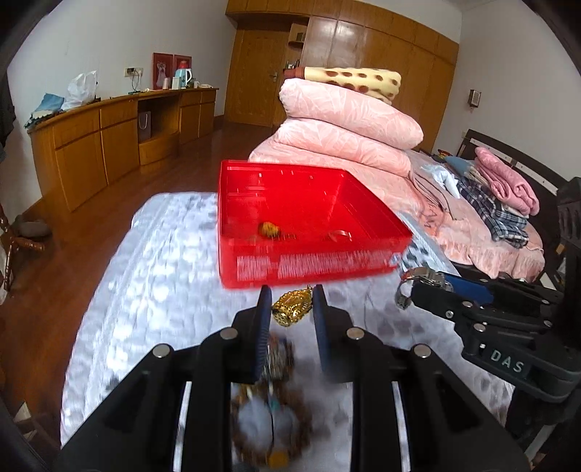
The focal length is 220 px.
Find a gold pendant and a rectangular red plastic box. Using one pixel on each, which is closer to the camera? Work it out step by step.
Gold pendant: pixel (295, 304), depth ≈ 12.0 cm
Rectangular red plastic box: pixel (309, 202), depth ≈ 42.5 cm
Comparison: 12.0 < 42.5
Closer: gold pendant
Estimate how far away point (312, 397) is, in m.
0.156
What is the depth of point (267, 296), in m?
0.110
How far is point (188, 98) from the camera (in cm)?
173.5
